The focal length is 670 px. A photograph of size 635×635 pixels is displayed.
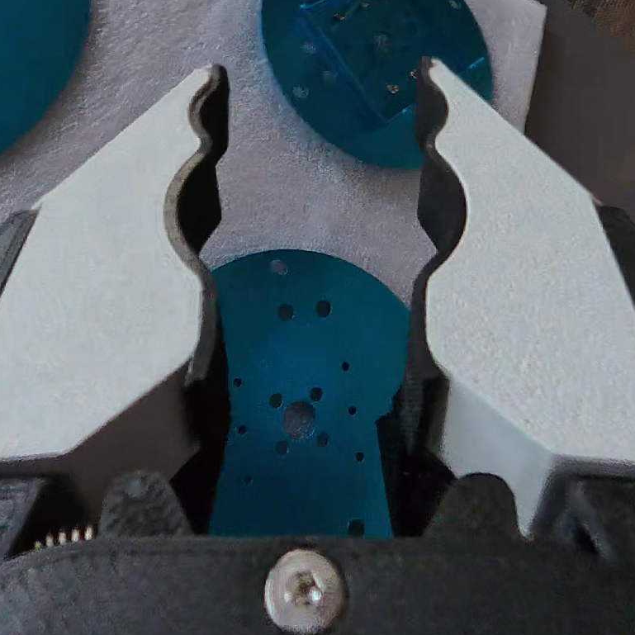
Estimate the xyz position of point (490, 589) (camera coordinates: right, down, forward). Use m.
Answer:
(0.013, 0.019, 0.058)

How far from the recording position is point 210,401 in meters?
0.081

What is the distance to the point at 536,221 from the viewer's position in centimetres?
9.0

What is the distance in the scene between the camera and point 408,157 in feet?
0.613

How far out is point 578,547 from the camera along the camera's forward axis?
0.222ft

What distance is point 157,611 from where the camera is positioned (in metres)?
0.058

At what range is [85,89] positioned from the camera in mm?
161

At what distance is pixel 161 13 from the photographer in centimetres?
17.0

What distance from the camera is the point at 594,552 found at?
0.065 meters

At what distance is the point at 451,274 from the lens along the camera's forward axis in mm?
84
